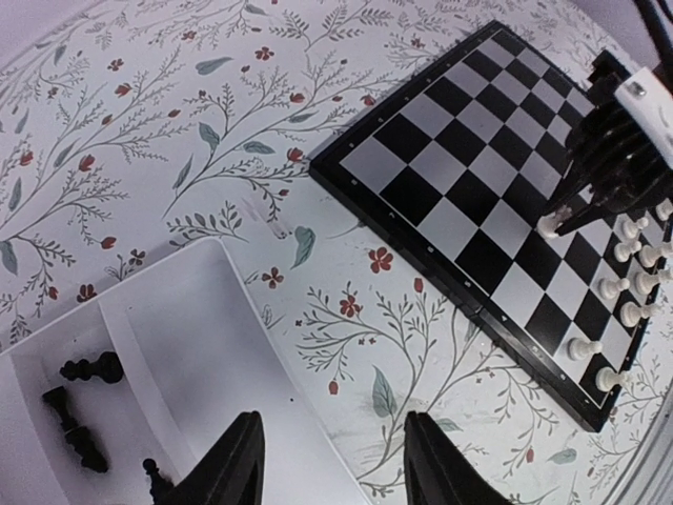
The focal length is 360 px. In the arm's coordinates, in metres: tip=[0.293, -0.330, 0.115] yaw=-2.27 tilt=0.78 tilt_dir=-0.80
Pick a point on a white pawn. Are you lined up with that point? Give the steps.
White pawn: pixel (580, 349)
Spot straight below the gripper: (315, 396)
Gap right in the image ≈ 0.174 m
Gap up in the image ≈ 0.017 m
Image right, in the arm's axes = (cos(yaw), sin(yaw)) = (cos(-2.27), sin(-2.27)) = (-0.644, -0.765)
Image up, in the arm's axes = (-sin(yaw), cos(yaw)) = (0.765, -0.644)
Move = gap right × image right + gap up × image up = 0.174 × (-0.644, -0.765) + 0.017 × (0.765, -0.644) = (-0.099, -0.144) m
Goal = tip + move = (0.293, -0.330) + (-0.099, -0.144) = (0.194, -0.474) m
Length of the move = √((-0.099)² + (-0.144)²) = 0.175 m
Lined up (within 0.02 m)? 0.175 ≥ 0.02, so no
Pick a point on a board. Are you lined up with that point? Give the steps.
Board: pixel (452, 168)
Spot straight below the gripper: (315, 396)
Gap right in the image ≈ 0.091 m
Gap up in the image ≈ 0.145 m
Image right, in the arm's axes = (cos(yaw), sin(yaw)) = (cos(-2.27), sin(-2.27)) = (-0.644, -0.765)
Image up, in the arm's axes = (-sin(yaw), cos(yaw)) = (0.765, -0.644)
Move = gap right × image right + gap up × image up = 0.091 × (-0.644, -0.765) + 0.145 × (0.765, -0.644) = (0.052, -0.163) m
Goal = tip + move = (0.293, -0.330) + (0.052, -0.163) = (0.345, -0.493) m
Length of the move = √(0.052² + (-0.163)²) = 0.171 m
Lined up (within 0.02 m)? 0.171 ≥ 0.02, so no
